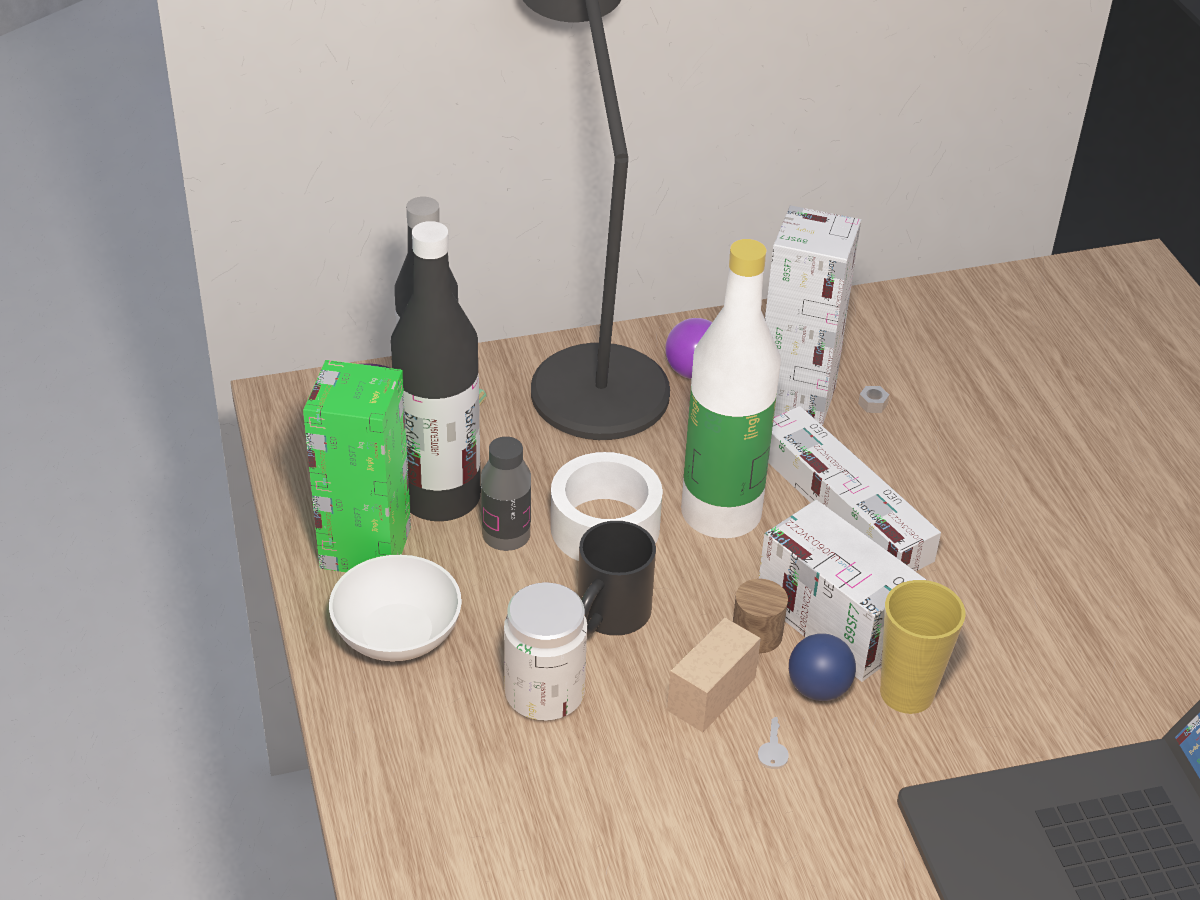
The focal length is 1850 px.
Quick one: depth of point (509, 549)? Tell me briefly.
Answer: Around 1.68 m.
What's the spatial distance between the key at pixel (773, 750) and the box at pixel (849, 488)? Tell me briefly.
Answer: Approximately 0.29 m.
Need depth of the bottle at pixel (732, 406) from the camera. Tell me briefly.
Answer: About 1.60 m.
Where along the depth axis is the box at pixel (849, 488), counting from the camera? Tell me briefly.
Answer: Estimated at 1.70 m.
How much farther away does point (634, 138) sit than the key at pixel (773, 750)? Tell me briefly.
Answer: Point (634, 138) is 0.54 m farther back.
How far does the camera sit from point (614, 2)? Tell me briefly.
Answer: Close to 1.80 m.
